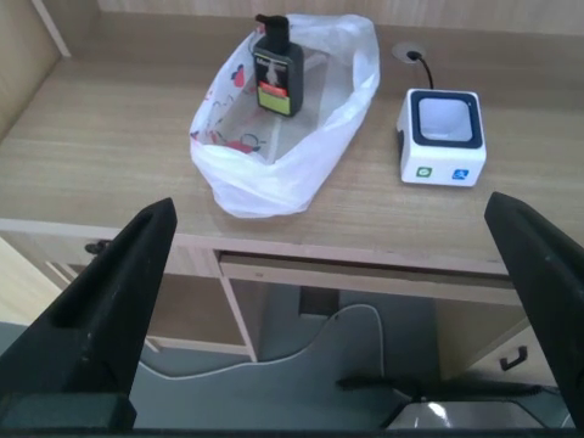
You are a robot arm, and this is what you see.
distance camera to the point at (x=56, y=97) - 63 cm
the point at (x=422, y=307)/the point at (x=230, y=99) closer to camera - The point at (x=230, y=99)
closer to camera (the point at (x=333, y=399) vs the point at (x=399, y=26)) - The point at (x=399, y=26)
